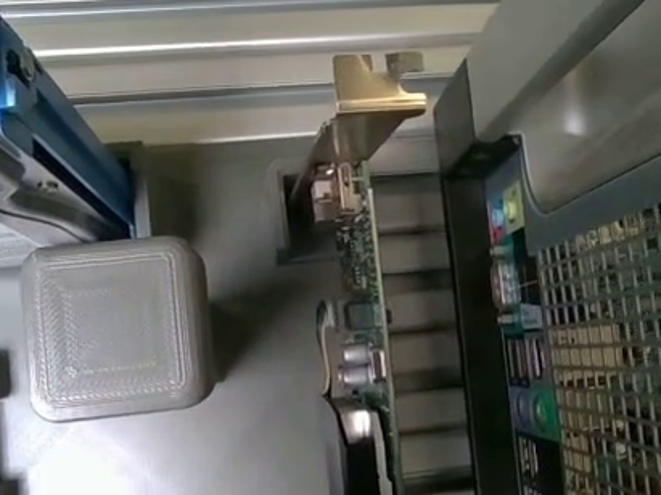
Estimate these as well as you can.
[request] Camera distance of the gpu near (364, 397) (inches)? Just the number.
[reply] 6.8
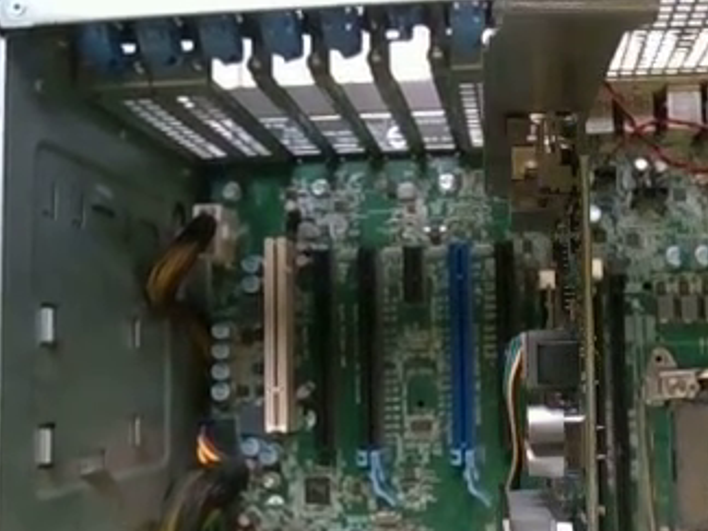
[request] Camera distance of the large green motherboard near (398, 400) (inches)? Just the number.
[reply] 15.2
